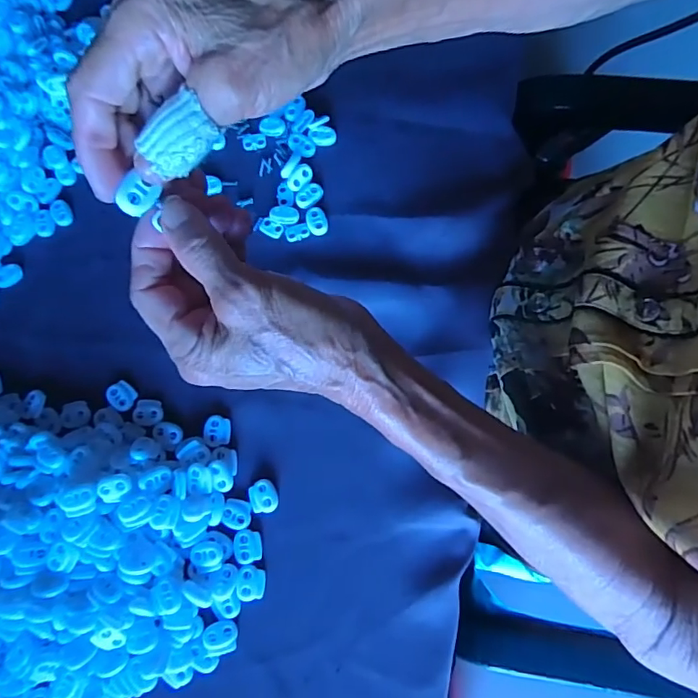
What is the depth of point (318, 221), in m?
0.396
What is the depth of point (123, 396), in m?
0.380
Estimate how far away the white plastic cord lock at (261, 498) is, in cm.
35.8
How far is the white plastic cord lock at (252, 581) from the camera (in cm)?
34.5
